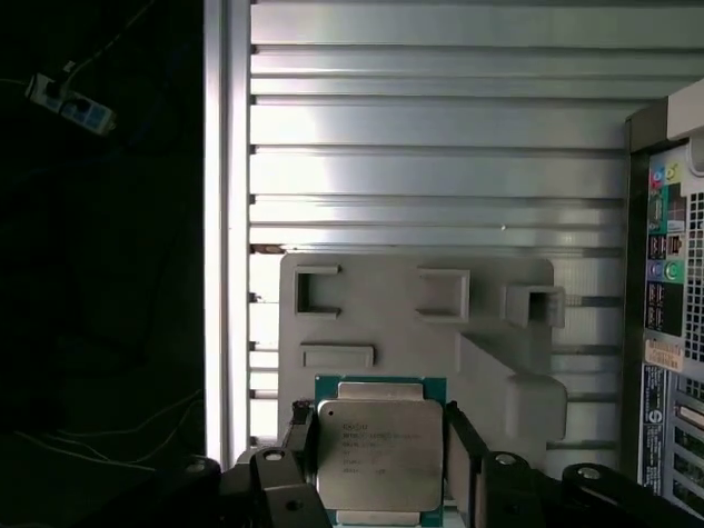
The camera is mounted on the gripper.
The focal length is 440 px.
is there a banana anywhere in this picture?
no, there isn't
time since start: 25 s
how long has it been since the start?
it's been 25 seconds since the start.
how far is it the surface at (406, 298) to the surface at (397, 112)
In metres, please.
Around 0.148 meters
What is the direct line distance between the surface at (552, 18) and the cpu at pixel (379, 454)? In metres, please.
Around 0.361 meters
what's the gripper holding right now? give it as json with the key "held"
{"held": "cpu"}
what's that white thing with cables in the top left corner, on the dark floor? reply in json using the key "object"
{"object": "power strip"}
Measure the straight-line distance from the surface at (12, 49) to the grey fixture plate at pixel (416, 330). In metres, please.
Around 1.414 meters
